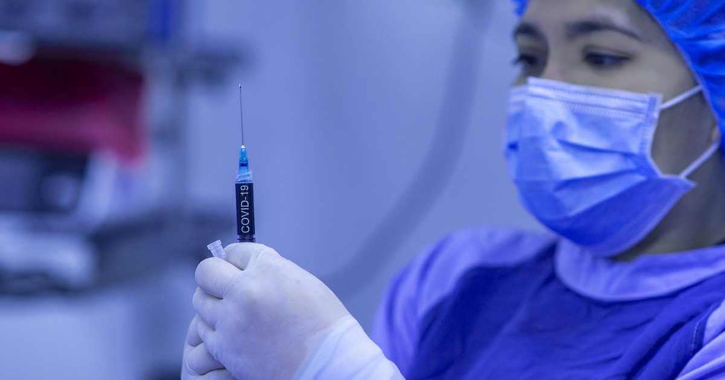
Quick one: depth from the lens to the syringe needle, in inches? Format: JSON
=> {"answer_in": 26}
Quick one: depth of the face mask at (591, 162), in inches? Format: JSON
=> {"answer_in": 31}
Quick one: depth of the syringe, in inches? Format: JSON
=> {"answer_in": 26}
